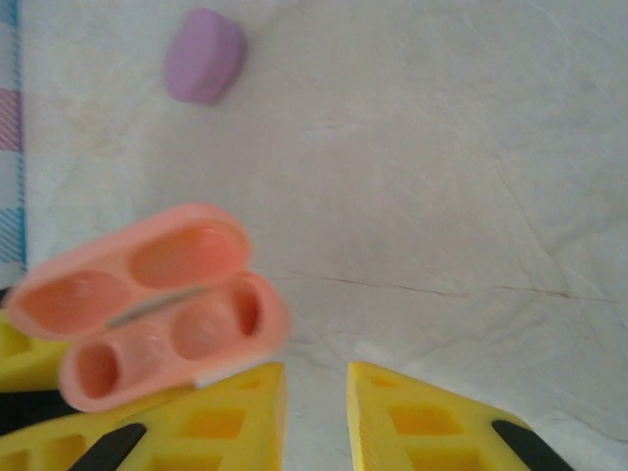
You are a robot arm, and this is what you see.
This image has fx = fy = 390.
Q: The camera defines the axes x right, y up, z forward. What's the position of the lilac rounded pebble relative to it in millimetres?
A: (-59, 105, 221)
